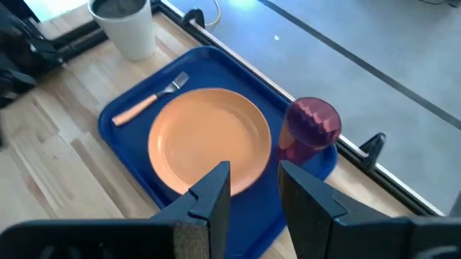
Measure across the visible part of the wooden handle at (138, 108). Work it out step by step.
Real size ~ 10.9 cm
Edge pixels: (114, 123), (157, 98)
Size in pixels = sqrt((157 - 114)**2 + (123 - 98)**2) = 50 px
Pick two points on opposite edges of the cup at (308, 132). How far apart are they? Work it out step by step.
Real size ~ 8.4 cm
Edge pixels: (282, 124), (335, 140)
Size in pixels = sqrt((335 - 282)**2 + (140 - 124)**2) = 55 px
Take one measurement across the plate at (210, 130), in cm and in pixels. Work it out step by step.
Real size ~ 24.9 cm
Edge pixels: (148, 140), (270, 142)
Size in pixels = sqrt((270 - 148)**2 + (142 - 140)**2) = 122 px
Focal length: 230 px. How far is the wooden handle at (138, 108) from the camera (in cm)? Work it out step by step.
Distance = focal length * real size / size in pixels = 230 * 10.9 / 50 = 50.1 cm
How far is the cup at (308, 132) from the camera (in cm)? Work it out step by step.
Distance = focal length * real size / size in pixels = 230 * 8.4 / 55 = 35.1 cm
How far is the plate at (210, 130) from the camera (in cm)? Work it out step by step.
Distance = focal length * real size / size in pixels = 230 * 24.9 / 122 = 46.9 cm
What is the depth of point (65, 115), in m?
0.54
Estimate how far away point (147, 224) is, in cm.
3.4
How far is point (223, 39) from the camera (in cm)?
194.4
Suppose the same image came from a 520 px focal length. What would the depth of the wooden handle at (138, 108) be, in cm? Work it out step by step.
Distance = focal length * real size / size in pixels = 520 * 10.9 / 50 = 113.4 cm
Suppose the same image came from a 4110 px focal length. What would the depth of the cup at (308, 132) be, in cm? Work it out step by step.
Distance = focal length * real size / size in pixels = 4110 * 8.4 / 55 = 627.7 cm
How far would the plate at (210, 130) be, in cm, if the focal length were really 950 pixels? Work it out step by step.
Distance = focal length * real size / size in pixels = 950 * 24.9 / 122 = 193.9 cm
